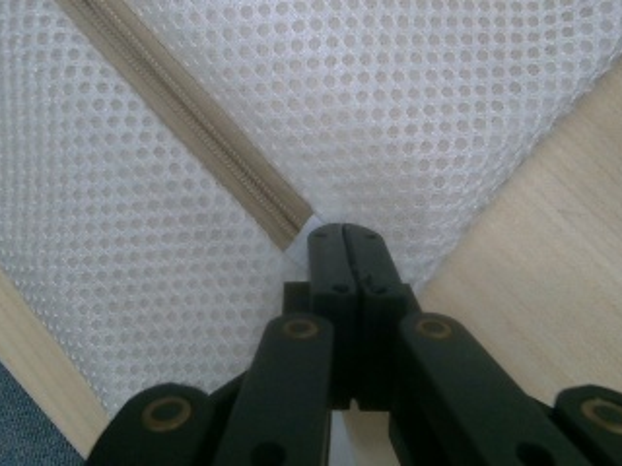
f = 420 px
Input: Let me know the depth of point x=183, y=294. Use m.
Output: approximately 0.111m
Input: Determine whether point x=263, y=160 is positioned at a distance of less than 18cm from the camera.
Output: yes
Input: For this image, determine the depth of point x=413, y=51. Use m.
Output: approximately 0.107m
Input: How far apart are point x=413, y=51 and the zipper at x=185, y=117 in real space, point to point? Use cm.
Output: approximately 6.2cm
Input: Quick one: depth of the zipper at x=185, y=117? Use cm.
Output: approximately 11.2cm
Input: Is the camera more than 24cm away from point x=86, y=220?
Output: no
